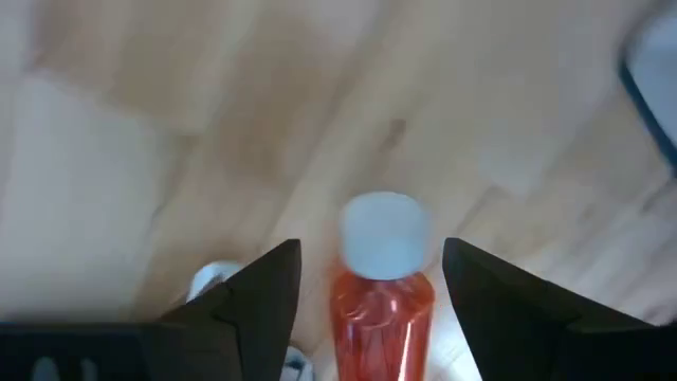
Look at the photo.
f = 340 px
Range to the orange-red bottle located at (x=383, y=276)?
134 mm
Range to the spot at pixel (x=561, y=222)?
172 mm
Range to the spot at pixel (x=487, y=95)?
125 mm
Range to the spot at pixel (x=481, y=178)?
144 mm
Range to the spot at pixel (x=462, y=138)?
132 mm
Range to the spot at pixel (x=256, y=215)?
127 mm
